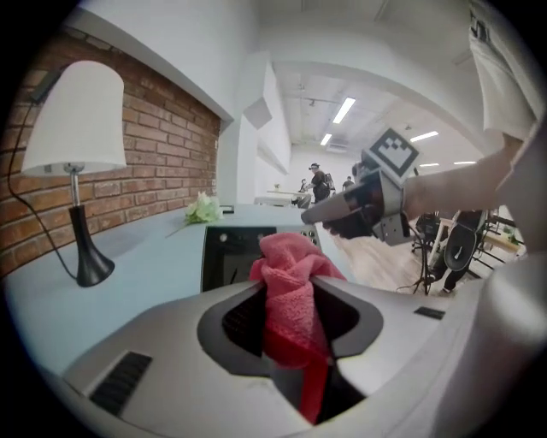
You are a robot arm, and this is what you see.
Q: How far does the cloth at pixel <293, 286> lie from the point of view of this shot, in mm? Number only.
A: 88
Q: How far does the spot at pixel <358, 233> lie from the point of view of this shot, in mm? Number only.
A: 193
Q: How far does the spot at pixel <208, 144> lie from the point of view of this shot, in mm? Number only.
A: 804
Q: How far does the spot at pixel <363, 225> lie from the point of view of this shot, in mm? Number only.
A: 183
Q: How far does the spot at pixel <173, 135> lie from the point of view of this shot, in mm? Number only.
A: 499
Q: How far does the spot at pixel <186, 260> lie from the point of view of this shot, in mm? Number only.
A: 234
